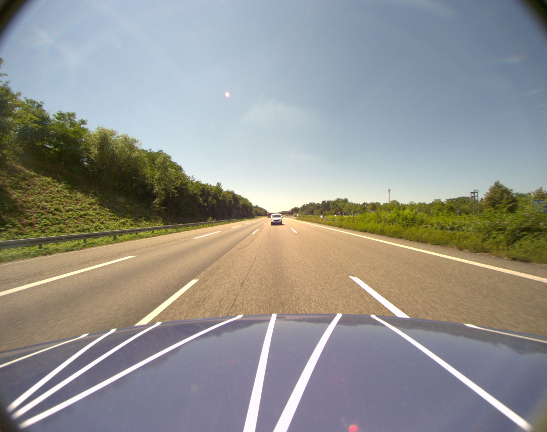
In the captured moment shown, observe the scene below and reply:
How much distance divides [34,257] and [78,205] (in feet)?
36.8

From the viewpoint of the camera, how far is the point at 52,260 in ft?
25.7

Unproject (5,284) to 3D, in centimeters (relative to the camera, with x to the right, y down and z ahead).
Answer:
(-717, 176, 512)

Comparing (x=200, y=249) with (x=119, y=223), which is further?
(x=119, y=223)

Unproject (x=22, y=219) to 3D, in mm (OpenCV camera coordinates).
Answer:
(-15229, 77, 11596)

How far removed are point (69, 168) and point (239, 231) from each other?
1950cm

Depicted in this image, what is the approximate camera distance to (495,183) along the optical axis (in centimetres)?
4187

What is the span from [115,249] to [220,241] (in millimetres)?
5536

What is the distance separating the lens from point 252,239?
13301 mm

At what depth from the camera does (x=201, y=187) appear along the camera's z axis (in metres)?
39.6

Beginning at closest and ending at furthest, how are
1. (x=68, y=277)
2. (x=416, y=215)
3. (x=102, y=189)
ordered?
(x=68, y=277)
(x=416, y=215)
(x=102, y=189)

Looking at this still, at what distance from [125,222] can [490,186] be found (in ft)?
220

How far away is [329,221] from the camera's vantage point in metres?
27.9

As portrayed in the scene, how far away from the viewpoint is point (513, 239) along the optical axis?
6619 mm

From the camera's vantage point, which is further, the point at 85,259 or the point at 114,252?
the point at 114,252

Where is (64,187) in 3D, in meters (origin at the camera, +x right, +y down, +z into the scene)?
(-19.74, -2.87, 18.07)

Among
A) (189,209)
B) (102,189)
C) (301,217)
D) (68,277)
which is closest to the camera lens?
(68,277)

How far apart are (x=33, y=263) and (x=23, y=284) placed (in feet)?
11.9

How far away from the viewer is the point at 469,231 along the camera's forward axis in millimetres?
8276

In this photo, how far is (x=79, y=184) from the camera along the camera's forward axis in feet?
67.4

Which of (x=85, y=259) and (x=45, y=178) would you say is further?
(x=45, y=178)

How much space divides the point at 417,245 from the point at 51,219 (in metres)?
22.0

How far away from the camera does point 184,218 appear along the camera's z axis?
31921 mm
